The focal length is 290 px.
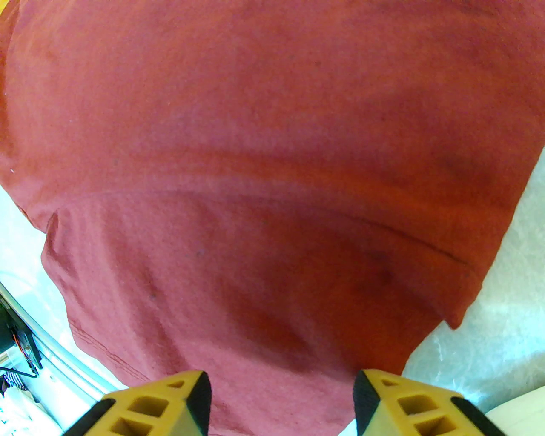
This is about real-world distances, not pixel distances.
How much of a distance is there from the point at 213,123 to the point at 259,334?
0.08 m

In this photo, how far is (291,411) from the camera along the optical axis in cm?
11.0

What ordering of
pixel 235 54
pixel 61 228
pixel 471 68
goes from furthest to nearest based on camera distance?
pixel 61 228
pixel 235 54
pixel 471 68

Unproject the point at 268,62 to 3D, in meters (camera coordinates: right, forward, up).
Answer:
(-0.002, 0.083, 0.057)

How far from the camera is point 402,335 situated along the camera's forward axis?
90 millimetres

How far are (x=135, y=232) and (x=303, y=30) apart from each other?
101mm

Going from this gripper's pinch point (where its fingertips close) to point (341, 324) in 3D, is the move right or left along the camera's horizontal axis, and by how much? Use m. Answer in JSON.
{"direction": "right", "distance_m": 0.021}

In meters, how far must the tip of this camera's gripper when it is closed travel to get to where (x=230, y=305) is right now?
0.03

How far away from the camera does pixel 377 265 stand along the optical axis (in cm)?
8.6

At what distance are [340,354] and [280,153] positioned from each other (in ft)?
0.23

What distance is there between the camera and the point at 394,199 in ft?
0.26

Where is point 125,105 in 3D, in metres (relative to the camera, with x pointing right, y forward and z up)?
(-0.064, 0.102, 0.055)

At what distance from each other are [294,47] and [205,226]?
69mm

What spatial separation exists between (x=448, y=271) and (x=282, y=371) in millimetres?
71

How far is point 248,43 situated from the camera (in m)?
0.08

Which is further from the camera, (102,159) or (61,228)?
(61,228)

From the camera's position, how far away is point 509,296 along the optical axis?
7.4 centimetres

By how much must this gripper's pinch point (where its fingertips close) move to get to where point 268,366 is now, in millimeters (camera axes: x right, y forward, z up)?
(-4, 14, -4)

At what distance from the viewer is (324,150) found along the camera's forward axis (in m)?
0.08

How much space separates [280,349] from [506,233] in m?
0.09

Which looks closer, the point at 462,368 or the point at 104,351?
the point at 462,368

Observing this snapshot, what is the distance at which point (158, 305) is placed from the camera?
11.5 cm

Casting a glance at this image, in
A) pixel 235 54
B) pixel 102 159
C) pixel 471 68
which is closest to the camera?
pixel 471 68

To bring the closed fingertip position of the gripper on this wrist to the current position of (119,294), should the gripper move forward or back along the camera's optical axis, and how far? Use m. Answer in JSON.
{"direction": "forward", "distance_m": 0.031}

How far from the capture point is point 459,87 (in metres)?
0.07

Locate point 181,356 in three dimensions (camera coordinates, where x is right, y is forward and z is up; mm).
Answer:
(-42, 118, -57)

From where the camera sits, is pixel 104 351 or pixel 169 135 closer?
pixel 169 135
